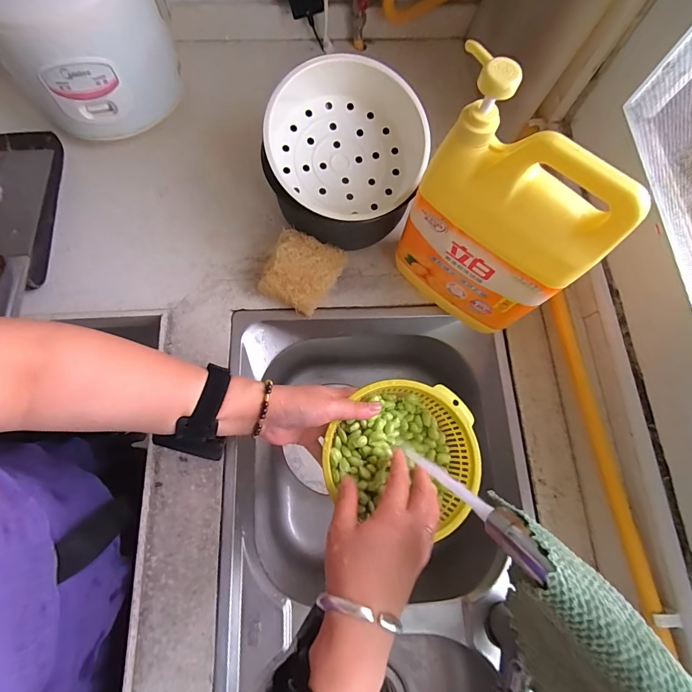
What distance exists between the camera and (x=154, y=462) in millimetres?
464

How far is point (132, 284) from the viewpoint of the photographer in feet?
1.712

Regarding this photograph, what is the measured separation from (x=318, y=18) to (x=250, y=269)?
44.0cm

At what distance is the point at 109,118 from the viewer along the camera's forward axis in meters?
0.517

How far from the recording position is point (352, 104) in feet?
1.624

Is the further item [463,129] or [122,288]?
[122,288]

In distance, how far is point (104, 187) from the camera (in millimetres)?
578

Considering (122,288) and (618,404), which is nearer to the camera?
(618,404)

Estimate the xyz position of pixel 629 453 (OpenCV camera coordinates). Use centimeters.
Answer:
(30.4, 11.5, 42.4)

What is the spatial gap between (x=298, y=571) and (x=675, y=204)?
0.633m

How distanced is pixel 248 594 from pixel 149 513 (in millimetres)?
149

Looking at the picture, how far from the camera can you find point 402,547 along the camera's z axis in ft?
0.991

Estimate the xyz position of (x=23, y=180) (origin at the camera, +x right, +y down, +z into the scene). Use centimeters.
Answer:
(-43.8, -22.5, 49.4)

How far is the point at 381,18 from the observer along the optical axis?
2.054 ft

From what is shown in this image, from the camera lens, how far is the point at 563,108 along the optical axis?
19.64 inches

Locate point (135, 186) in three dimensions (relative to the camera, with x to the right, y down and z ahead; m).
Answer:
(-0.335, -0.254, 0.584)

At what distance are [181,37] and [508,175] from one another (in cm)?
64.9

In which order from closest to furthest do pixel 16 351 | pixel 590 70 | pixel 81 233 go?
pixel 16 351 → pixel 590 70 → pixel 81 233

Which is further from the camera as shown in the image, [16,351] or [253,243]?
[253,243]

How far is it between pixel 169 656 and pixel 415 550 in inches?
12.37

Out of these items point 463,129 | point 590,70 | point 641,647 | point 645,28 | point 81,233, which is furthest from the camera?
point 81,233

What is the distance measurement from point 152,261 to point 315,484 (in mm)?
427

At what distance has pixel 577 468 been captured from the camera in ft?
1.603
